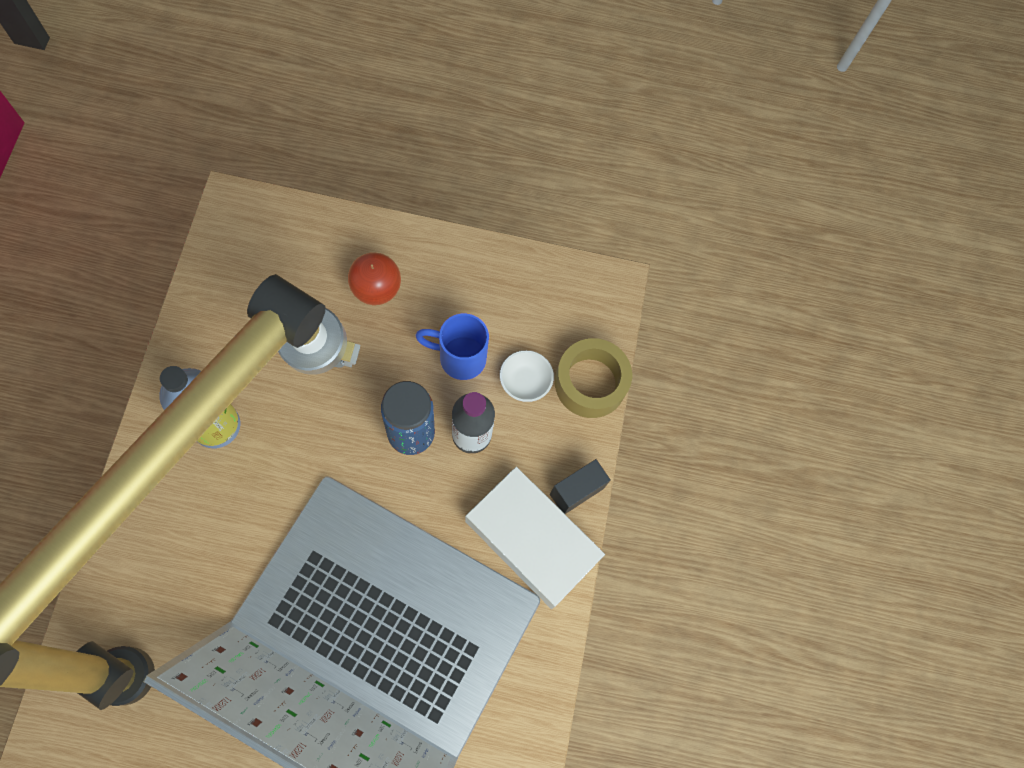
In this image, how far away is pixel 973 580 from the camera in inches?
78.95

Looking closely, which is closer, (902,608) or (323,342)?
(323,342)

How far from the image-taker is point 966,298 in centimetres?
222.3

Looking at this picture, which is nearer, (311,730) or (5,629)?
(5,629)

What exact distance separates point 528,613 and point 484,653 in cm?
7.9

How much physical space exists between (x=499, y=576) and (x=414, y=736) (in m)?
0.233

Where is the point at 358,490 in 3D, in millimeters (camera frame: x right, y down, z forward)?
(-218, 151, 1288)

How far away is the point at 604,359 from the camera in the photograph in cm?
135.5

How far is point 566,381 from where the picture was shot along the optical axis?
130.8 centimetres

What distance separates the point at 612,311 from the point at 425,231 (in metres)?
0.318

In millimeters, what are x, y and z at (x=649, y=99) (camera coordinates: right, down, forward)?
(355, -735, 2344)

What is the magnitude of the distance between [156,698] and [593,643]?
38.37 inches

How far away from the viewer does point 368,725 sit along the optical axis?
44.77 inches

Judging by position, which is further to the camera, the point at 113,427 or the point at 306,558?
the point at 113,427

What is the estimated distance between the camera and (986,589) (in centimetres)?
200.1

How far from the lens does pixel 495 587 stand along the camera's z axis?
1.246 metres

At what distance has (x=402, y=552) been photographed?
4.110 feet
